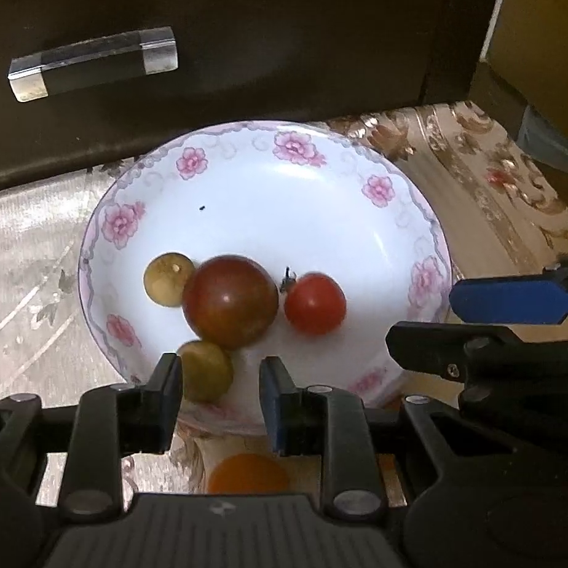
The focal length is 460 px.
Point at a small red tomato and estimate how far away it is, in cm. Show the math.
Location: (315, 303)
Edge pixels: (293, 283), (337, 328)
Apparent span = √((337 − 293)² + (328 − 283)²) = 63 px
Real span ≈ 2.9 cm
Depth = focal length × real span ÷ apparent span = 460 × 2.9 ÷ 63 = 21.2 cm
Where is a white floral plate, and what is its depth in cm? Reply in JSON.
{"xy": [341, 196], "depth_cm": 25.8}
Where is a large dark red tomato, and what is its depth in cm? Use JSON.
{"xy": [230, 302], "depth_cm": 18.9}
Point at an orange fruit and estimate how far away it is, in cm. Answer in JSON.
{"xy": [249, 473], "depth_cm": 16.3}
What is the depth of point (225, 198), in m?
0.27
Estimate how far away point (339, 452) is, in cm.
7.5
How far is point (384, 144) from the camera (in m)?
0.30
